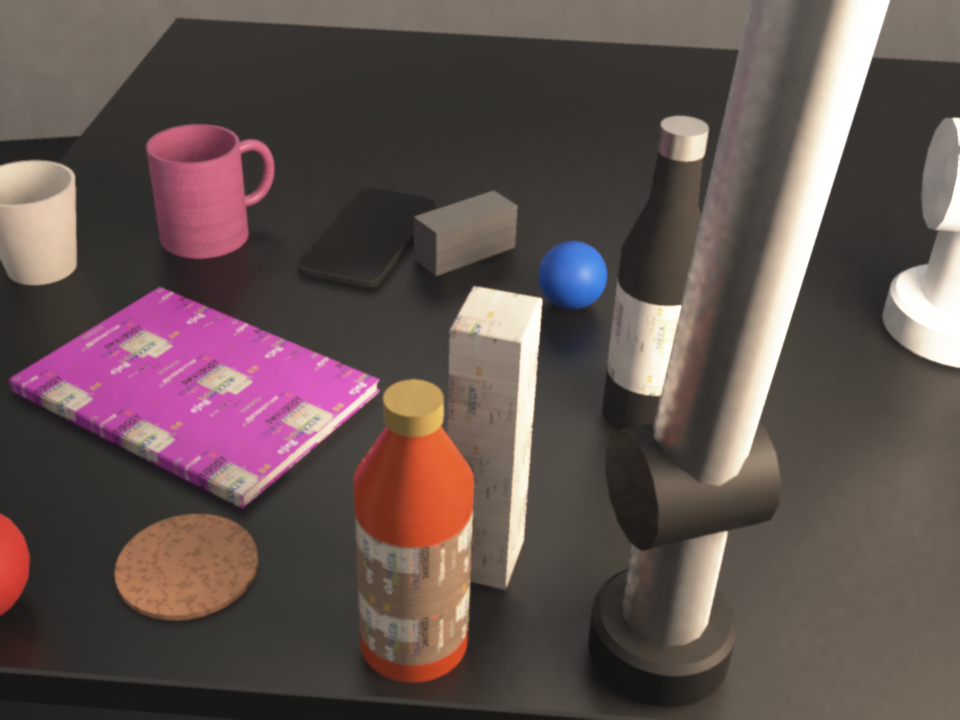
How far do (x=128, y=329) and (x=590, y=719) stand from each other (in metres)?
0.485

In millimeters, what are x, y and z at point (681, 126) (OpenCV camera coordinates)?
(126, -147, 723)

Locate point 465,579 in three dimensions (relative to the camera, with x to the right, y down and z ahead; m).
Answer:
(-0.008, 0.120, 0.632)

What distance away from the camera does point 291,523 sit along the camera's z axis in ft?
2.474

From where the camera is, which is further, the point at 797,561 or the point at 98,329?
the point at 98,329

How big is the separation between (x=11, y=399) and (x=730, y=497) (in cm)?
54.7

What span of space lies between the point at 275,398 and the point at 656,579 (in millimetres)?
347

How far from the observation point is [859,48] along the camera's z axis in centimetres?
41.7

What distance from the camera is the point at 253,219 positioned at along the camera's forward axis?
1.076m

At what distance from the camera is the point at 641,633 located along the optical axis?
640mm

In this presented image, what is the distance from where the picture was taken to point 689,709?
0.646 metres

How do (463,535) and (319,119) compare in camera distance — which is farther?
(319,119)

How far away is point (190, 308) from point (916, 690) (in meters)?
0.602

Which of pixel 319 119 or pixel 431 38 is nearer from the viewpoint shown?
pixel 319 119

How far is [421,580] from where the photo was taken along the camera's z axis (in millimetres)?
606

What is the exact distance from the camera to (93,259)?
3.313 ft

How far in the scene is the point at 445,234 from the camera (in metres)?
0.988
